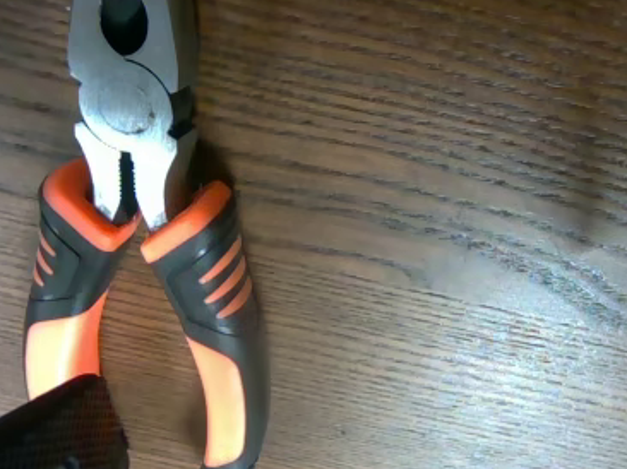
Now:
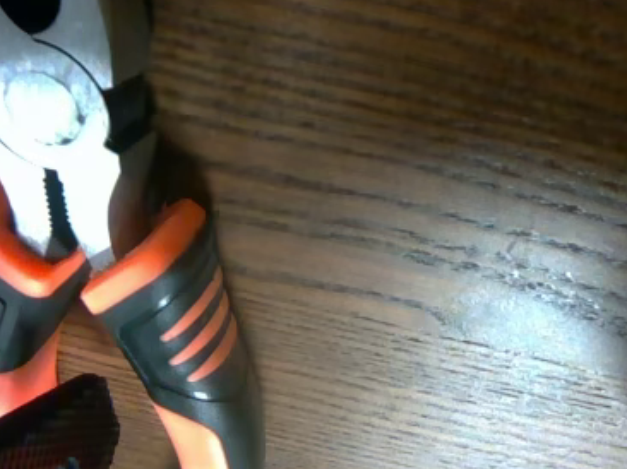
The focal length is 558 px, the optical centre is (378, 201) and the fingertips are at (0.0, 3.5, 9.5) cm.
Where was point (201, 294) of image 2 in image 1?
[228, 249]
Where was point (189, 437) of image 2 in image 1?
[213, 367]
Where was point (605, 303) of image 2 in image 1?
[532, 258]
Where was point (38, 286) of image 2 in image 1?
[108, 242]
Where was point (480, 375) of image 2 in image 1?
[441, 322]
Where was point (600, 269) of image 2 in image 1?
[526, 230]
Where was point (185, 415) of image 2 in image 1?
[212, 347]
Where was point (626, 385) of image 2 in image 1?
[554, 327]
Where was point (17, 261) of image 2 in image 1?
[94, 222]
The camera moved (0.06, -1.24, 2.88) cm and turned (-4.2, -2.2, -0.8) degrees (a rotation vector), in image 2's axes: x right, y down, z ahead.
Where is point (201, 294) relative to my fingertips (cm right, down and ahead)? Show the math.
Same point in image 1: (228, 249)
Lens distortion: small
With the camera's turn undone = (228, 249) rotated by (4.2, 2.2, 0.8) degrees = (251, 206)
Parallax in y = 206 - 294 = -88 px
Pixels from centre = 206 - 201 = 5 px
Depth = (focal length * move down - pixels from centre * move ahead) / parallax = (558 * (-1.24) - 5 * 2.88) / (-88) = (-691.92 - 14.4) / (-88) = -706.32 / (-88) = 8.0 cm
Right of the camera = (x - centre x) * depth / focal length = (201 - 378) * 8.0 / 558 = -2.5 cm
Down from the camera = (y - centre y) * depth / focal length = (294 - 201) * 8.0 / 558 = 1.3 cm
From the fingertips = (right, down, depth) - fingertips = (-2.5, 1.3, 8.0) - (0.0, 3.5, 9.5) = (-2.5, -2.2, -1.5) cm
Is that point where the fingertips would close? no
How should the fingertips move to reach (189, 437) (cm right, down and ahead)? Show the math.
Same point in image 1: (213, 367)
Lens distortion: small
With the camera's turn undone = (213, 367) rotated by (4.2, 2.2, 0.8) degrees = (237, 320)
Parallax in y = 320 - 437 = -117 px
Pixels from centre = 320 - 201 = 119 px
Depth = (focal length * move down - pixels from centre * move ahead) / parallax = (558 * (-1.24) - 119 * 2.88) / (-117) = (-691.92 - 342.72) / (-117) = -1034.64 / (-117) = 8.8 cm
Right of the camera = (x - centre x) * depth / focal length = (189 - 378) * 8.8 / 558 = -3.0 cm
Down from the camera = (y - centre y) * depth / focal length = (437 - 201) * 8.8 / 558 = 3.7 cm
From the fingertips = (right, down, depth) - fingertips = (-3.0, 3.7, 8.8) - (0.0, 3.5, 9.5) = (-3.0, 0.2, -0.7) cm
Is that point where the fingertips would close? maybe
